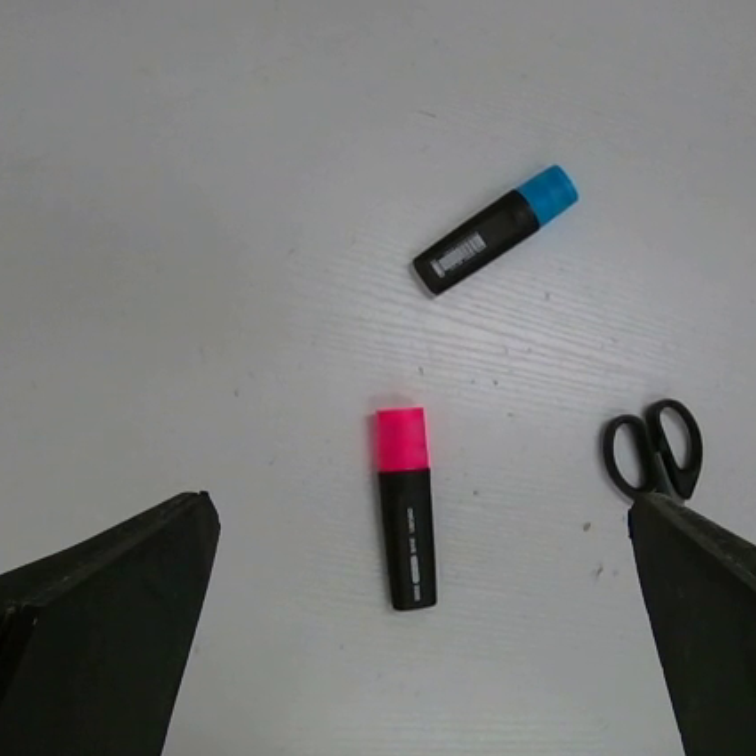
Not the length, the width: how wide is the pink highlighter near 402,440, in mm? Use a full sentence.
The span of the pink highlighter near 402,440 from edge to edge is 26 millimetres.
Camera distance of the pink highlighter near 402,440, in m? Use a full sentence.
The pink highlighter near 402,440 appears at a camera distance of 0.358 metres.
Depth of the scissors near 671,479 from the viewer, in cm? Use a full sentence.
From the lens, the scissors near 671,479 is about 41.5 centimetres away.
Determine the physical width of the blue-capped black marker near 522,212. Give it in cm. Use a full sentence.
The real width of the blue-capped black marker near 522,212 is roughly 2.5 centimetres.
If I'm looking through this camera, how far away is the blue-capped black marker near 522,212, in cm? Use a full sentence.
The blue-capped black marker near 522,212 sits 38.6 centimetres from the camera.
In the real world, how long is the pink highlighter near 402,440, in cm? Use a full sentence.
At its longest, the pink highlighter near 402,440 measures roughly 10.2 centimetres.
